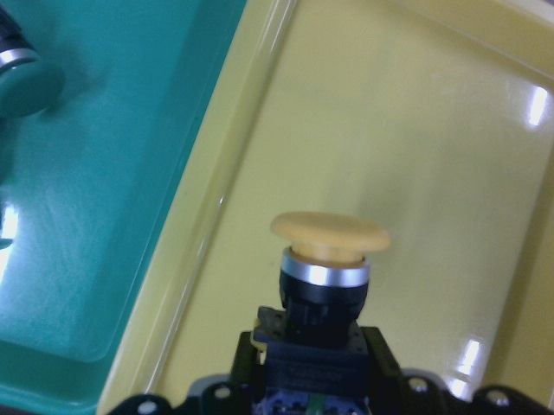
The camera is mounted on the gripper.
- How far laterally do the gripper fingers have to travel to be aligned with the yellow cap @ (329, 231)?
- right 0.5 centimeters
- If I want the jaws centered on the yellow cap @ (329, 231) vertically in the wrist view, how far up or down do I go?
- up 5.2 centimeters
